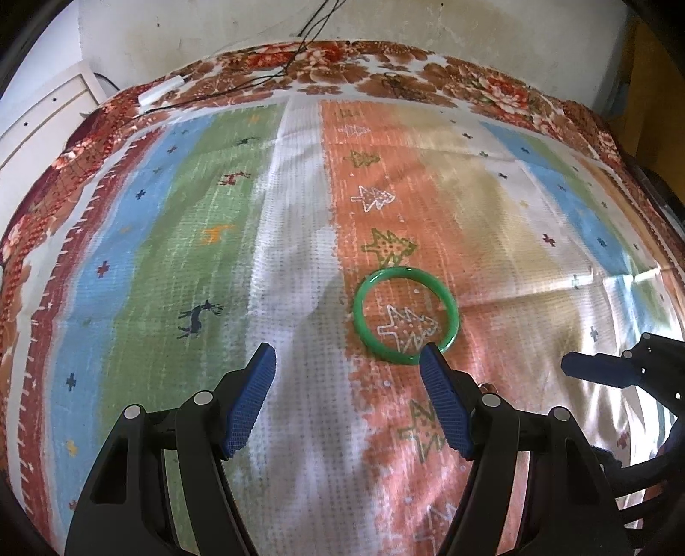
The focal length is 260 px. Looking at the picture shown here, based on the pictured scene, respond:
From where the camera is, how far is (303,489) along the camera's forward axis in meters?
0.107

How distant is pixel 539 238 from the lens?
8.89 inches

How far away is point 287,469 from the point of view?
0.371 ft

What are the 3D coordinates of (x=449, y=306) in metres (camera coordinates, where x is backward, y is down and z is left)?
(-0.178, 0.017, -0.073)

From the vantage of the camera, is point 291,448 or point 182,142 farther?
point 182,142

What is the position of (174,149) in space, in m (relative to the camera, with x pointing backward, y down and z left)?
(-0.292, -0.198, 0.256)

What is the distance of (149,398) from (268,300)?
11.0cm

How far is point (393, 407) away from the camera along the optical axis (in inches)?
5.50

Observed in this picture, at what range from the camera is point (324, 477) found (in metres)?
0.113

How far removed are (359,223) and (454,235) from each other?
0.086 metres

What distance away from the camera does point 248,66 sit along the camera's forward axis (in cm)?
49.6

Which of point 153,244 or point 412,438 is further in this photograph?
point 153,244

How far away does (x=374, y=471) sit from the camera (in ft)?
0.382

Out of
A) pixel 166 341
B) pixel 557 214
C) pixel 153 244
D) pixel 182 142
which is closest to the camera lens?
pixel 166 341

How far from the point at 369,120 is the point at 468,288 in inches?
11.70

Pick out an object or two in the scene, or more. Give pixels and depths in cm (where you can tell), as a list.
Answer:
- green bangle (405, 315)
- striped cloth (213, 265): 18.3 cm

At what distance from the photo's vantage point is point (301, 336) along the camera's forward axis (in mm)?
160

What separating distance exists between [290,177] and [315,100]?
25.2cm
